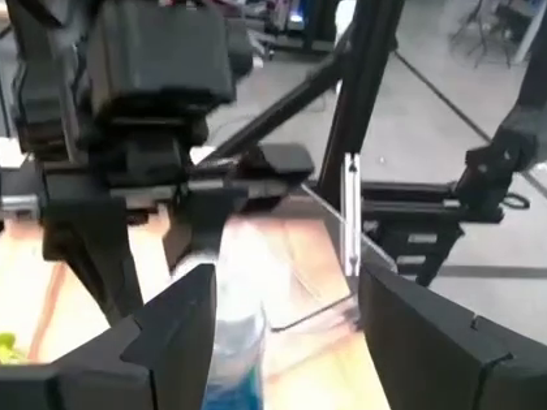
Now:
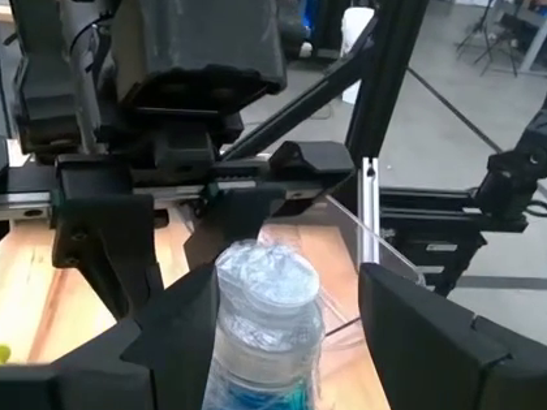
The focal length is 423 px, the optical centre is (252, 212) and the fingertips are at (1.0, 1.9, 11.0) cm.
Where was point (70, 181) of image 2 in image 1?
[54, 185]
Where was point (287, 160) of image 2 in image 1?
[253, 161]
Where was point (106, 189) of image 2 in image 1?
[85, 191]
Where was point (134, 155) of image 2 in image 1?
[111, 161]
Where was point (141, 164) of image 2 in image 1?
[117, 168]
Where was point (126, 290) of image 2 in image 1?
[106, 281]
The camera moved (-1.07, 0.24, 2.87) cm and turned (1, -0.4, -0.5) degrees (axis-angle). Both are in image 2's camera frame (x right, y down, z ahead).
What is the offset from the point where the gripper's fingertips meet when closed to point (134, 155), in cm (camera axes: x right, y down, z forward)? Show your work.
Same point in image 1: (111, 161)
Lens distortion: too large to triangulate
Estimated depth ≈ 16.1 cm
Right of the camera = (x - centre x) × depth / focal length = (134 - 252) × 16.1 / 423 = -4.5 cm
Down from the camera = (y - centre y) × depth / focal length = (155 - 212) × 16.1 / 423 = -2.2 cm
Offset = (right, down, depth) - fingertips = (-4.5, -2.2, 16.1) - (1.0, 1.9, 11.0) = (-5.5, -4.1, 5.1) cm
Between the fingers? no
